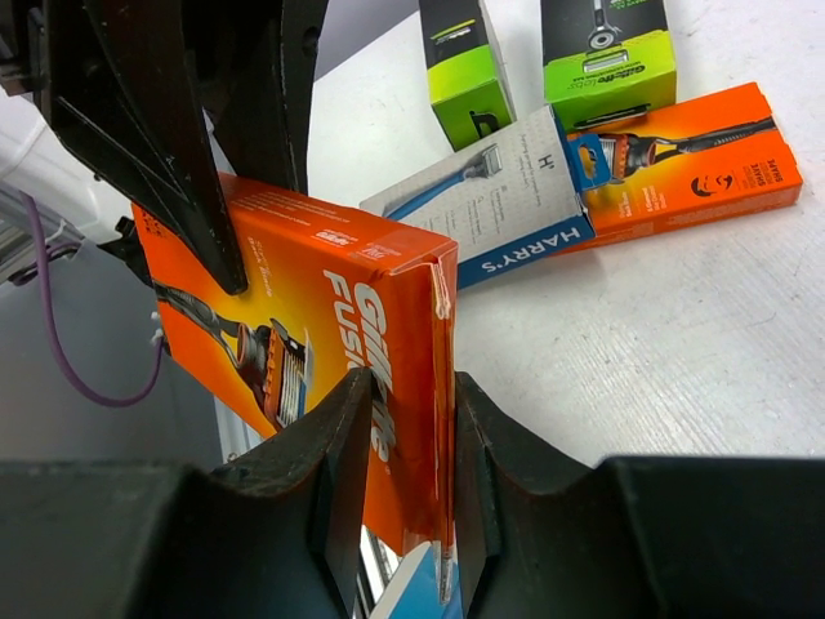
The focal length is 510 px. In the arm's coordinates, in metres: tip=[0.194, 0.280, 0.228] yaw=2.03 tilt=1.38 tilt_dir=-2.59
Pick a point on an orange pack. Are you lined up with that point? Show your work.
Orange pack: at (703, 160)
Spot straight below the gripper: (399, 371)
Gap right in the image ≈ 0.141 m
Gap up in the image ≈ 0.211 m
Image right, in the arm's axes = (cos(yaw), sin(yaw)) = (cos(2.03), sin(2.03)) = (-0.443, 0.896)
Image up, in the arm's axes = (-sin(yaw), cos(yaw)) = (-0.896, -0.443)
Move = gap right × image right + gap up × image up = 0.141 × (-0.443, 0.896) + 0.211 × (-0.896, -0.443) = (-0.252, 0.033) m
New position = tip + move = (0.194, 0.280) + (-0.252, 0.033) = (-0.058, 0.313) m
Length of the move = √((-0.252)² + 0.033²) = 0.254 m
Lined up (within 0.02 m)? 0.254 ≥ 0.02, so no
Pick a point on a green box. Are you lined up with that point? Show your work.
Green box: at (609, 48)
Spot straight below the gripper: (399, 371)
Gap right in the image ≈ 0.099 m
Gap up in the image ≈ 0.325 m
Image right, in the arm's axes = (cos(yaw), sin(yaw)) = (cos(2.03), sin(2.03)) = (-0.443, 0.896)
Image up, in the arm's axes = (-sin(yaw), cos(yaw)) = (-0.896, -0.443)
Move = gap right × image right + gap up × image up = 0.099 × (-0.443, 0.896) + 0.325 × (-0.896, -0.443) = (-0.335, -0.055) m
New position = tip + move = (0.194, 0.280) + (-0.335, -0.055) = (-0.141, 0.225) m
Length of the move = √((-0.335)² + (-0.055)²) = 0.339 m
Lined up (within 0.02 m)? 0.339 ≥ 0.02, so no
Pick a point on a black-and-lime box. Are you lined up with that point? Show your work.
Black-and-lime box: at (462, 54)
Spot straight below the gripper: (399, 371)
Gap right in the image ≈ -0.010 m (measured parallel to the ground, though from here the point appears right of the landing spot)
Gap up in the image ≈ 0.320 m
Image right, in the arm's axes = (cos(yaw), sin(yaw)) = (cos(2.03), sin(2.03)) = (-0.443, 0.896)
Image up, in the arm's axes = (-sin(yaw), cos(yaw)) = (-0.896, -0.443)
Move = gap right × image right + gap up × image up = -0.010 × (-0.443, 0.896) + 0.320 × (-0.896, -0.443) = (-0.282, -0.151) m
New position = tip + move = (0.194, 0.280) + (-0.282, -0.151) = (-0.088, 0.129) m
Length of the move = √((-0.282)² + (-0.151)²) = 0.320 m
Lined up (within 0.02 m)? 0.320 ≥ 0.02, so no
